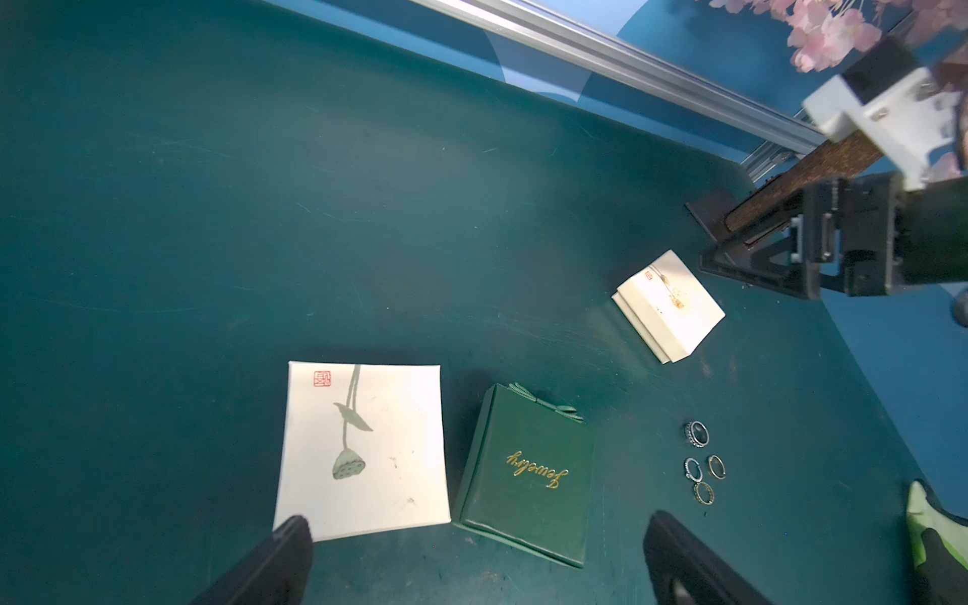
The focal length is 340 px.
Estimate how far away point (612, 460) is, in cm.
27.5
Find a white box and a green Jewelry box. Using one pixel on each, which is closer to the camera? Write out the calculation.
White box: pixel (670, 309), depth ≈ 32.1 cm
Green Jewelry box: pixel (526, 484), depth ≈ 20.8 cm
Comparison: 20.8 < 32.1
Closer: green Jewelry box
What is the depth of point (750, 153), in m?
0.600
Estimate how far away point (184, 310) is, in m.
0.211
